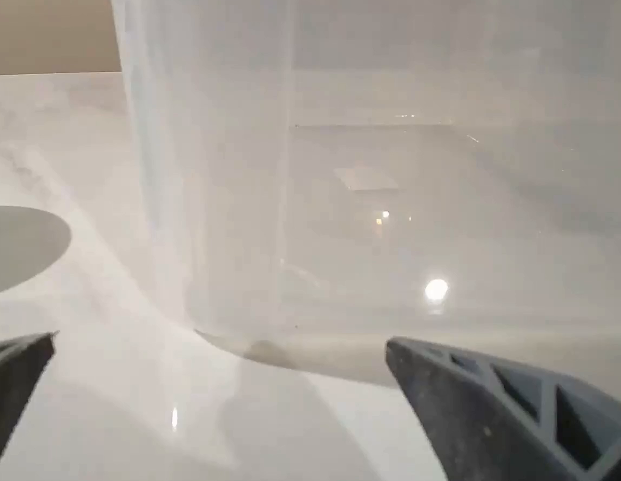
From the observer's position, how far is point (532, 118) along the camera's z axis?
0.162 metres

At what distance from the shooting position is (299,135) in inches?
6.07

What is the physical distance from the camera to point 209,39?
0.446 ft

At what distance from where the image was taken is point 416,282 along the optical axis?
190mm

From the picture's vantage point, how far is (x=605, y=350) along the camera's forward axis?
0.664 feet

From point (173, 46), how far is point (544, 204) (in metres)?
0.129

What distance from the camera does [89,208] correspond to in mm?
300

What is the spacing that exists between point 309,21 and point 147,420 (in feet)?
0.408

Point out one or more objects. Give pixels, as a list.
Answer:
- clear tub [516, 155]

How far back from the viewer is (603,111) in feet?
0.539

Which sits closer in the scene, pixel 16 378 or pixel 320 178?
pixel 16 378

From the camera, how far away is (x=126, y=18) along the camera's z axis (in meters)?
0.135

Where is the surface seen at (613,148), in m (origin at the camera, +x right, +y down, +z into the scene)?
(0.099, -0.029, 0.171)

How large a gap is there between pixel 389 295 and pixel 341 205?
0.042 meters

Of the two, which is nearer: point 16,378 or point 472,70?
point 16,378

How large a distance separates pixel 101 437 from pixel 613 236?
0.182 meters

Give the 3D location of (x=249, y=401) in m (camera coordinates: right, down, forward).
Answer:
(-0.018, 0.051, 0.165)
